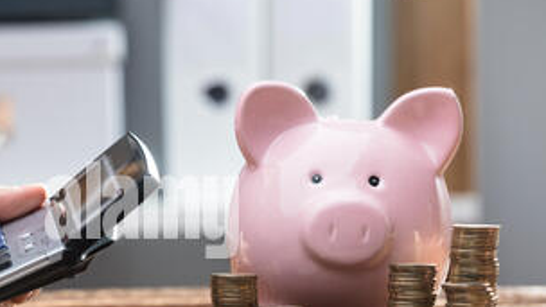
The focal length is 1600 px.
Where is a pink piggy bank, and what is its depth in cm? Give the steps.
Location: (340, 201)
Endpoints: (259, 300), (433, 88)
Size in the image = √((433 - 259)² + (300 - 88)²) = 274 px
Real size ≈ 13.5 cm
Distance from the camera = focal length × real size / size in the image = 1600 × 13.5 / 274 = 78.8 cm
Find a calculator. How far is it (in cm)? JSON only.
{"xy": [17, 248], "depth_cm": 77.8}
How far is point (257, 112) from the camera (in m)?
0.805
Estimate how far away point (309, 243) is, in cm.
77.1
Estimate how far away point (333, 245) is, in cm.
76.6
